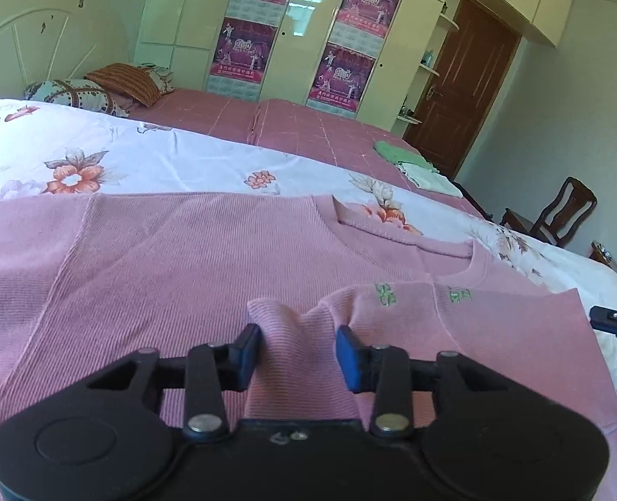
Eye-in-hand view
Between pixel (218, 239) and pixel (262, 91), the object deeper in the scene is pixel (262, 91).
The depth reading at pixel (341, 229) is 0.9 feet.
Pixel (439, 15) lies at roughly 5.8 feet from the camera.
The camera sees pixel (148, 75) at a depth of 4.1 feet.
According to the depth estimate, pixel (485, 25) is 7.1 feet from the camera.
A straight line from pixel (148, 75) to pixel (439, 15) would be 6.8 feet long.
